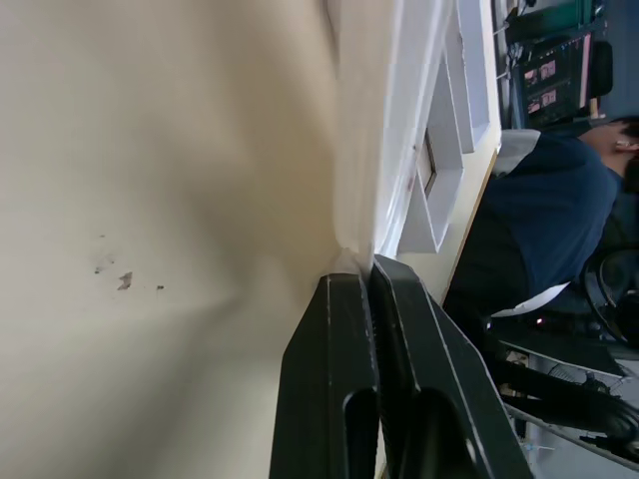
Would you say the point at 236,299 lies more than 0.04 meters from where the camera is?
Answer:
Yes.
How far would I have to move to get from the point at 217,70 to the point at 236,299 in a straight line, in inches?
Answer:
2.1 inches.
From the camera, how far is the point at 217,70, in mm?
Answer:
91 millimeters.
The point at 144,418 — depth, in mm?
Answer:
76 millimeters.
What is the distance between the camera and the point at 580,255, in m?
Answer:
0.891 meters.
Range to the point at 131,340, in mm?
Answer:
75 millimeters.
